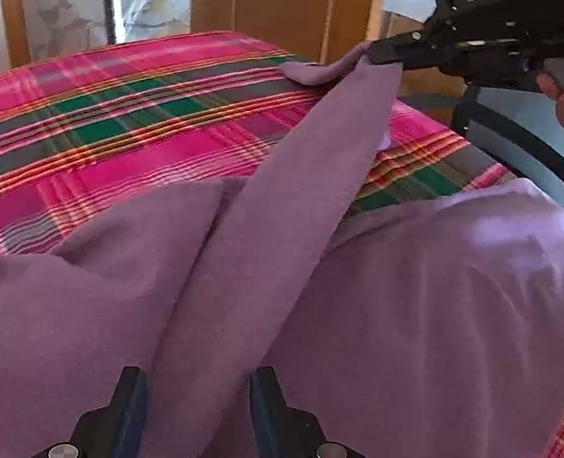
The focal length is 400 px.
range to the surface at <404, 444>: 138 mm
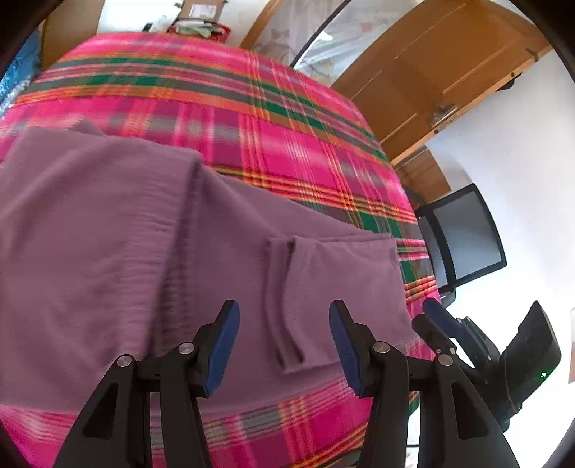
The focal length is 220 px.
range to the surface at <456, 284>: 790 mm
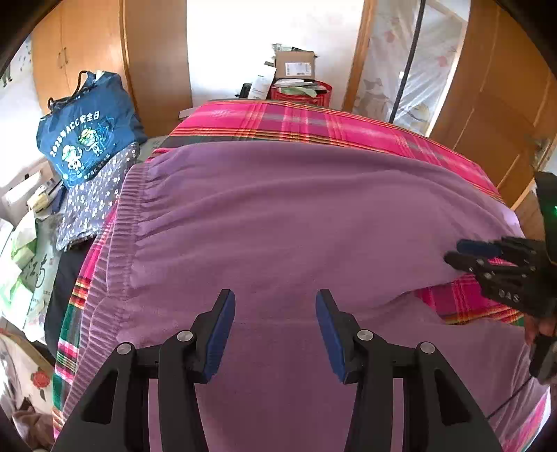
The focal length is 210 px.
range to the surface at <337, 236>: 178 mm
